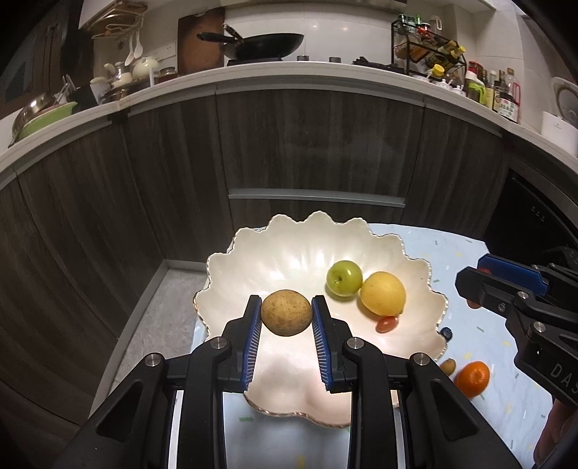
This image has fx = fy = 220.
Give me the range from the camera to the brown fruit at (287, 313). Use a full sentence.
In this image, the depth of the brown fruit at (287, 313) is roughly 10.5 centimeters.
Depth ordering question: the spot at pixel (407, 176) in front of the bowl at (289, 248) relative to the camera? Answer yes or no.
No
Given 20 centimeters, is the spot at pixel (283, 75) nearer the camera than that? Answer yes or no.
No
How much extra distance from the camera does the spot at pixel (361, 75) have compared with the spot at pixel (220, 263)? Use a full sentence.
Measured from the camera, the spot at pixel (361, 75) sits behind the spot at pixel (220, 263) by 15.0 centimeters.
What's the camera depth reading for the spot at pixel (408, 298)? Use a full sentence.
The image puts the spot at pixel (408, 298) at a depth of 25.7 centimeters.
Now find how far the bowl at (289, 248) is from the brown fruit at (287, 313). Use a full sentence.
Measured in 3D, the distance from the brown fruit at (287, 313) to the bowl at (289, 248) is 22.5 centimeters.
